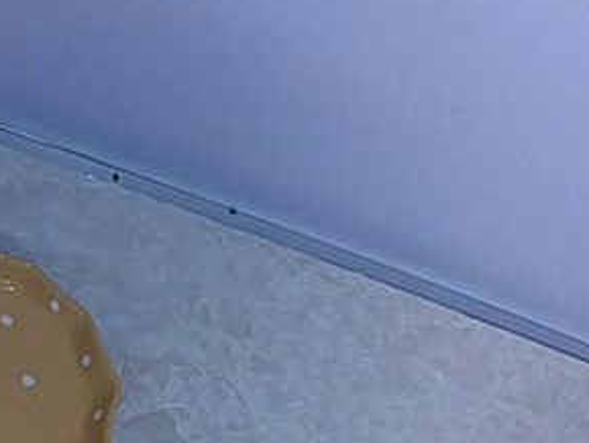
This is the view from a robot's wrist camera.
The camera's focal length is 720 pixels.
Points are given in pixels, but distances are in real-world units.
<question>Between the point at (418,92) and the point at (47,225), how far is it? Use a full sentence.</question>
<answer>The estimated distance from the point at (418,92) to the point at (47,225) is 28.8 cm.</answer>
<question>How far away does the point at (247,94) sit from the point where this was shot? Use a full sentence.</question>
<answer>In this image, the depth of the point at (247,94) is roughly 53.1 cm.</answer>
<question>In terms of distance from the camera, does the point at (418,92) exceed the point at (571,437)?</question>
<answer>no</answer>
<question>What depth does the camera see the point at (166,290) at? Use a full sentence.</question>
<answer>The z-distance from the camera to the point at (166,290) is 51.5 cm.</answer>
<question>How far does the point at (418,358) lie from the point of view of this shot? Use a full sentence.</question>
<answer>The distance between the lens and the point at (418,358) is 59.5 cm.</answer>
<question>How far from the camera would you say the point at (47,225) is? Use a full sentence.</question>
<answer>The estimated depth of the point at (47,225) from the camera is 50.2 cm.</answer>
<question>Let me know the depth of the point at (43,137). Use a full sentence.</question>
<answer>Along the camera's viewing axis, the point at (43,137) is 56.9 cm out.</answer>
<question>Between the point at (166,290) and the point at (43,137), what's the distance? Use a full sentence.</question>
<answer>Taking depth into account, the point at (166,290) and the point at (43,137) are 17.4 cm apart.</answer>
